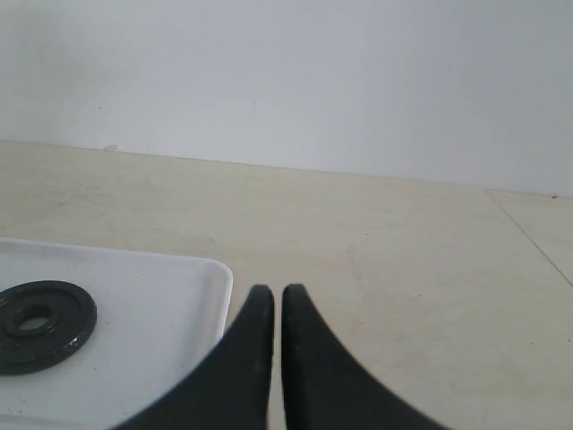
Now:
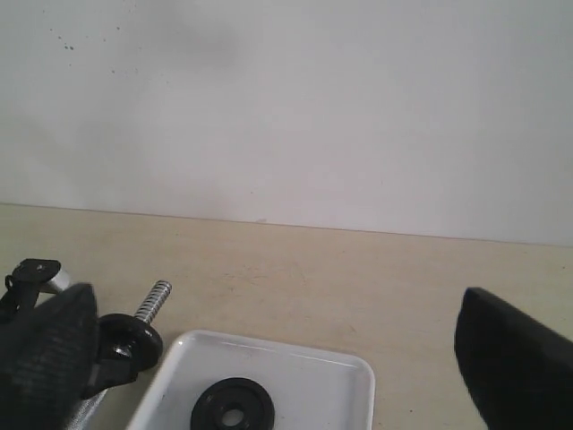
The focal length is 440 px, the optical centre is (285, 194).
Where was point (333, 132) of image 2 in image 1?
[200, 31]
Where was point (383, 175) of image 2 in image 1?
[255, 91]
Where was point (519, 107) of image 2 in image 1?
[391, 18]
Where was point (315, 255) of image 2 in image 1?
[174, 179]
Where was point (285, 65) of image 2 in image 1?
out of view
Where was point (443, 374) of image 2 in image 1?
[310, 274]
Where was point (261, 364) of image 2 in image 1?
[88, 271]
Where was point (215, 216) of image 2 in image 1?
[50, 140]
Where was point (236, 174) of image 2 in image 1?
[80, 81]
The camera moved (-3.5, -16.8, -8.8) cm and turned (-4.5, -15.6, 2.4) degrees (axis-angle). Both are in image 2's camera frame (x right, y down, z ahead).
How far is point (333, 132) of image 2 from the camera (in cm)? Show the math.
In image 1: (200, 31)
Lens distortion: small
With the camera's turn undone = (200, 31) rotated by (4.5, 15.6, -2.4) degrees = (313, -5)
Disparity in y = -5 - 132 = -137 px
Pixels from centre = -5 - 194 = -199 px
Depth = (focal length · move down - pixels from centre · move ahead) / disparity = (440 · (-16.8) - (-199) · (-8.8)) / (-137) = (-7392 - 1751.2) / (-137) = -9143.2 / (-137) = 66.7 cm
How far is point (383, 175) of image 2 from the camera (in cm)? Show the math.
In image 1: (255, 91)
Lens distortion: small
With the camera's turn undone = (255, 91) rotated by (4.5, 15.6, -2.4) degrees = (372, 50)
Disparity in y = 50 - 175 = -125 px
Pixels from centre = 50 - 194 = -144 px
Depth = (focal length · move down - pixels from centre · move ahead) / disparity = (440 · (-16.8) - (-144) · (-8.8)) / (-125) = (-7392 - 1267.2) / (-125) = -8659.2 / (-125) = 69.3 cm
